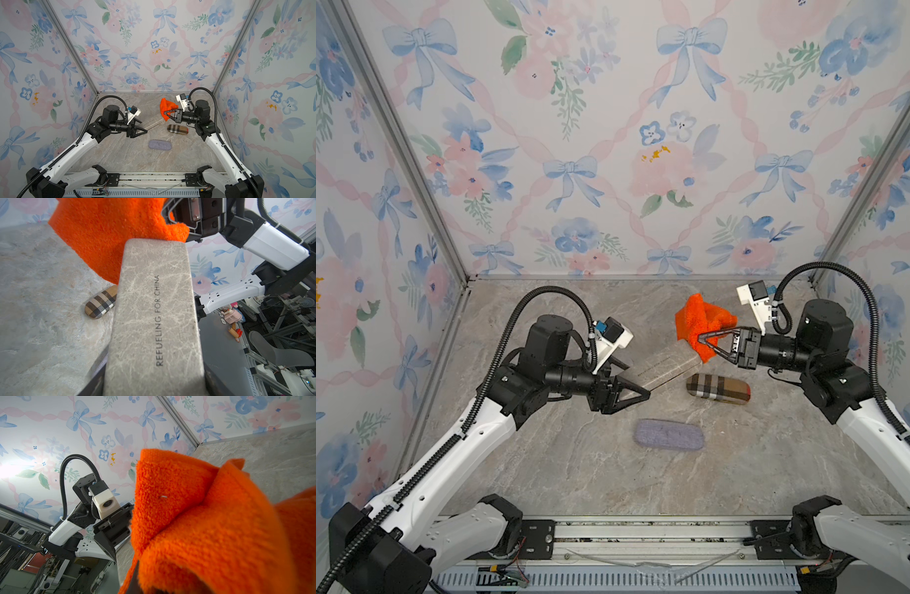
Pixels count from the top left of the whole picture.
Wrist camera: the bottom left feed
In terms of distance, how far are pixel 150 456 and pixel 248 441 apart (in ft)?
2.06

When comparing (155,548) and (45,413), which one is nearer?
(155,548)

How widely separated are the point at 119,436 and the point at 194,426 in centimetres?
48.1

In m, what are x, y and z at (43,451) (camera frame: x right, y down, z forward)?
(-0.555, -0.207, 0.571)

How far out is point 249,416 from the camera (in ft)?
1.50

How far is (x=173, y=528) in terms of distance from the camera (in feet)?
0.21

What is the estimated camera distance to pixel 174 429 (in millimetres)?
766

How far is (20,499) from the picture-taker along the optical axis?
0.61 metres

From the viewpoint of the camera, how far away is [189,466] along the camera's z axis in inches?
2.82

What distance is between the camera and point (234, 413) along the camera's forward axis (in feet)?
1.61

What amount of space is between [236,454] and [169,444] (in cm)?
41.4

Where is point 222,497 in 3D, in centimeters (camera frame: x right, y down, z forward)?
(4.1, 0.1, 6.4)

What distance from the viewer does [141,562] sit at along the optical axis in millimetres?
61

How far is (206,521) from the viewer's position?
0.06 metres

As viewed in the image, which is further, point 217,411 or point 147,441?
point 147,441

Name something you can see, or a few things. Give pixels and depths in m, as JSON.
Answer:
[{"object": "orange cloth", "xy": [205, 524], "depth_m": 0.056}]

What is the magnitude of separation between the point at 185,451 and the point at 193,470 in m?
0.84

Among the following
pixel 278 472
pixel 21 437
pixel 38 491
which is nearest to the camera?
pixel 278 472
